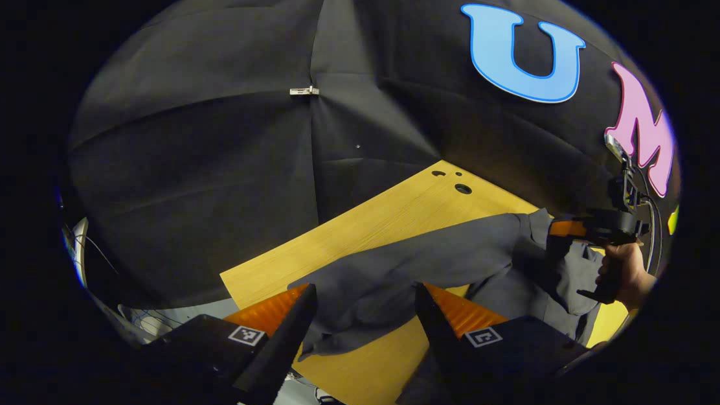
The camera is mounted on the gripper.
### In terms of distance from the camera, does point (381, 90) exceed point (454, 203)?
Yes.

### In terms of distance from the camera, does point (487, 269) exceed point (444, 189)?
No.

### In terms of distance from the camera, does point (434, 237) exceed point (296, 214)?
No.

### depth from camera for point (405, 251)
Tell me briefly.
From where the picture was taken, point (405, 251) is about 344 mm away.

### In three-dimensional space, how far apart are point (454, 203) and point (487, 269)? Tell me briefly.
The distance of point (454, 203) from point (487, 269) is about 237 mm.

